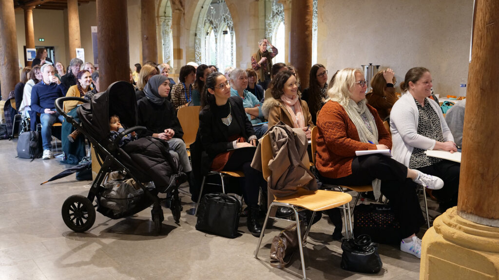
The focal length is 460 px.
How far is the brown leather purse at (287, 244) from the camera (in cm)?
313.3
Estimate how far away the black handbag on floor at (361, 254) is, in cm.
297.3
